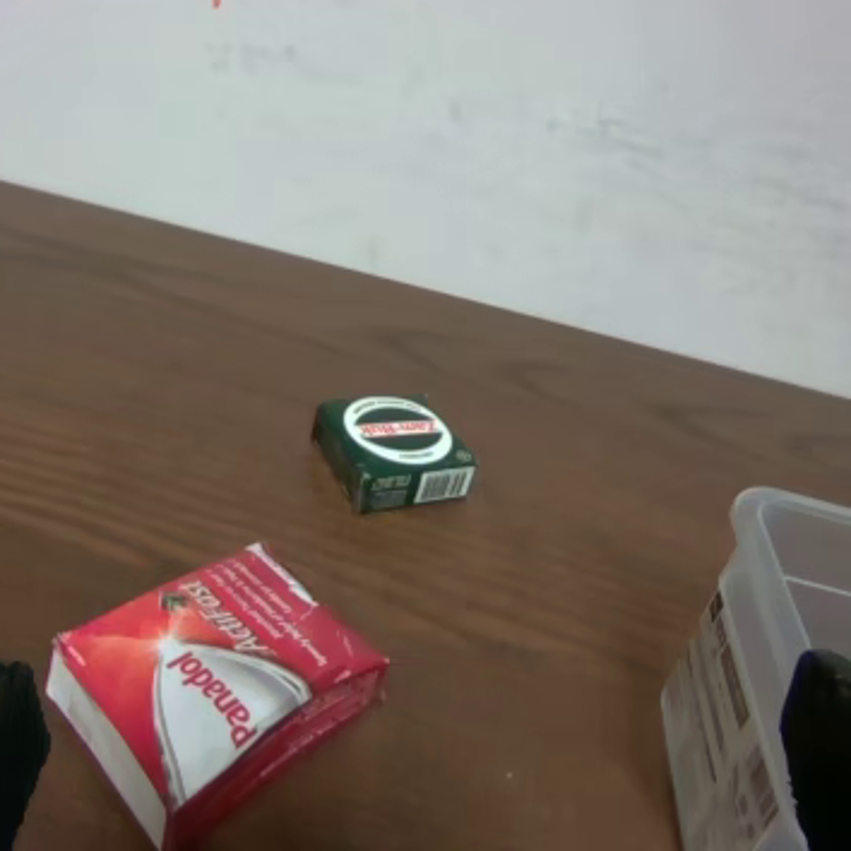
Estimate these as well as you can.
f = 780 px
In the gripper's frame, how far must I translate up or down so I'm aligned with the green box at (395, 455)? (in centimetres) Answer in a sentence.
Move the gripper 10.8 cm down.

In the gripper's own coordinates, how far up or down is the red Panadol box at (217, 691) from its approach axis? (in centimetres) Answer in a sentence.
The gripper should go 10.5 cm down.

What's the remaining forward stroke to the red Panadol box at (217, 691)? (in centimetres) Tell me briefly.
Still 10.5 cm.

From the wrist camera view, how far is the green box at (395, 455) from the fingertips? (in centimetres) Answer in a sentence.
I estimate 28.0 cm.

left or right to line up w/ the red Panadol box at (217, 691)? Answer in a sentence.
The answer is left.

